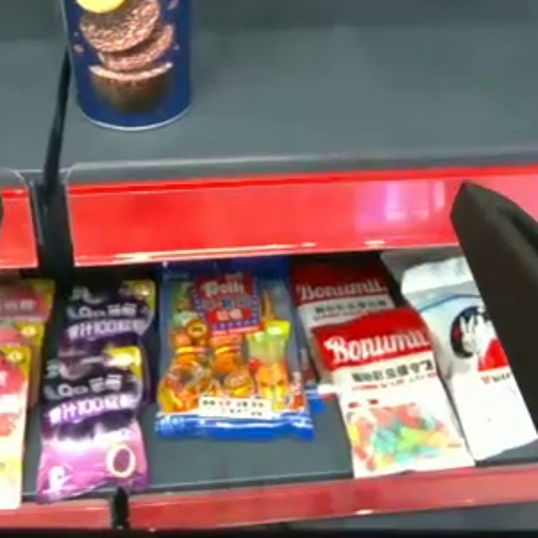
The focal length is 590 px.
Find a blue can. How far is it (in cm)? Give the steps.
Pixel: (126, 2)
Endpoints: (63, 12), (190, 12)
Apparent span = 190 - 63 = 127 px
Real span ~ 5.9 cm
Depth = focal length * real span / apparent span = 590 * 5.9 / 127 = 27.4 cm
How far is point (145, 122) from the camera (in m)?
0.301
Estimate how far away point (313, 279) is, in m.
0.739
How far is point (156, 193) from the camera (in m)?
0.275
